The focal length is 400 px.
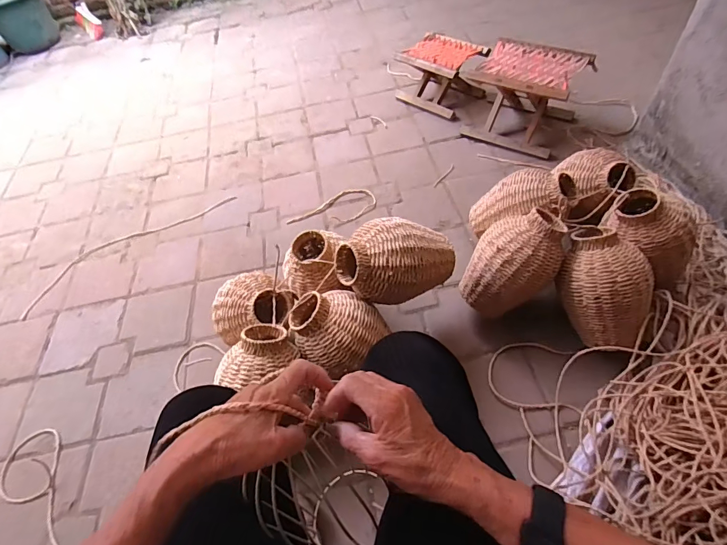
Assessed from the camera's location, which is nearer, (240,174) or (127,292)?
(127,292)

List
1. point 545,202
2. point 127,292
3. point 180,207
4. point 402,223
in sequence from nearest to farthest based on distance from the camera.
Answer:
point 402,223 → point 545,202 → point 127,292 → point 180,207

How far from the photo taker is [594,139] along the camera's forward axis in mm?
1410

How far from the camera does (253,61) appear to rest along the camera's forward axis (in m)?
2.054

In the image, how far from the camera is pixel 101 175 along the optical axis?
62.12 inches

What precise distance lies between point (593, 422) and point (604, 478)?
0.108 m

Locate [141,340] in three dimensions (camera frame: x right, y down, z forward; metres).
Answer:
(-0.588, 0.181, 1.061)

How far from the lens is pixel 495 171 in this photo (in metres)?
1.338

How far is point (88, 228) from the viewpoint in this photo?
1391 mm

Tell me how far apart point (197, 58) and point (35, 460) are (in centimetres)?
203.7

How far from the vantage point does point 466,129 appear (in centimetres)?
148.8

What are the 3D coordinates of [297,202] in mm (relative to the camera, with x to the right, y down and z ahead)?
(-223, -237, 1358)

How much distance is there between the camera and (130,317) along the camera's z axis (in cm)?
112.2

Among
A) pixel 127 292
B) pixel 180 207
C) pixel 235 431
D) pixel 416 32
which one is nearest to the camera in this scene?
pixel 235 431

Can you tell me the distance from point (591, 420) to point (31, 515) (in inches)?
46.84

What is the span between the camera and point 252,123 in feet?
5.532

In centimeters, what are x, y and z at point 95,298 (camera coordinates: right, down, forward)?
(-80.1, 7.8, 119.3)

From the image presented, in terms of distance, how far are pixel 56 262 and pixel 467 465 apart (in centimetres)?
148.1

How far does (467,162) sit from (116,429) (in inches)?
50.70

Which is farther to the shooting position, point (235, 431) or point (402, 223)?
point (402, 223)

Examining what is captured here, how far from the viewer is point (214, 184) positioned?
1.472 meters

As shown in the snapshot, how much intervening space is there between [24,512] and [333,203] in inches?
42.54

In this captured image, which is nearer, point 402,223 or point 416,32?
point 402,223
